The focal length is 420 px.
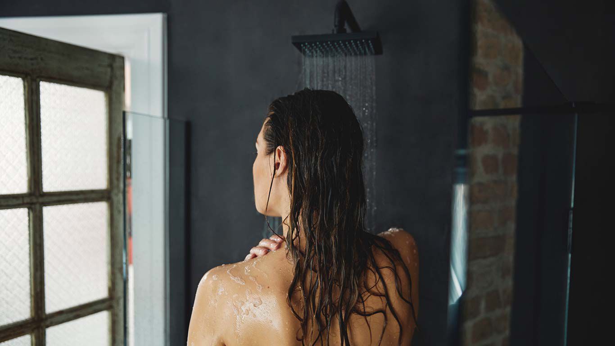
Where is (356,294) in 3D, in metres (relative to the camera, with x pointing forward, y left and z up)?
(0.92, -0.11, -0.26)

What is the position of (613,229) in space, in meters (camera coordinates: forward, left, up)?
(0.83, -0.60, -0.11)

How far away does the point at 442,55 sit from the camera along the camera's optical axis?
1.45 meters

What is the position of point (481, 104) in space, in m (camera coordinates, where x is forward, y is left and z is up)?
(0.97, -0.40, 0.16)

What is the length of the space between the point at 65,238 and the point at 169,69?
73cm

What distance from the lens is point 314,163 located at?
89 centimetres

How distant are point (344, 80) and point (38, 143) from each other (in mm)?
1009

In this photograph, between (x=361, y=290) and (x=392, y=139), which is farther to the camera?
(x=392, y=139)

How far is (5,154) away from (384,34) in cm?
127

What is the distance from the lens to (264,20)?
1597 millimetres

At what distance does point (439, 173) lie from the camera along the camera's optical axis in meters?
1.46

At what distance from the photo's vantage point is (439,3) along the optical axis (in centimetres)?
145

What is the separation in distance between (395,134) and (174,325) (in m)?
1.13

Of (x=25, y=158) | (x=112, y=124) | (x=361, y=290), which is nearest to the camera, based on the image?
(x=361, y=290)

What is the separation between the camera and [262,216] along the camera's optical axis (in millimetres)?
1624

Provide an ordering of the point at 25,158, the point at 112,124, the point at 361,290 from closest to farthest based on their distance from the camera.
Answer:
the point at 361,290
the point at 25,158
the point at 112,124

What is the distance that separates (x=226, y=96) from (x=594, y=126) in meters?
1.20

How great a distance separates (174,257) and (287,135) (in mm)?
943

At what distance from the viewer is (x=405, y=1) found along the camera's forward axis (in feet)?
4.85

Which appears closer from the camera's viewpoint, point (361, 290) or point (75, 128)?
point (361, 290)

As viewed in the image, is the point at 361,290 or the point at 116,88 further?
the point at 116,88

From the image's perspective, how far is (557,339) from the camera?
3.02 ft

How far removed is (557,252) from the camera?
36.5 inches
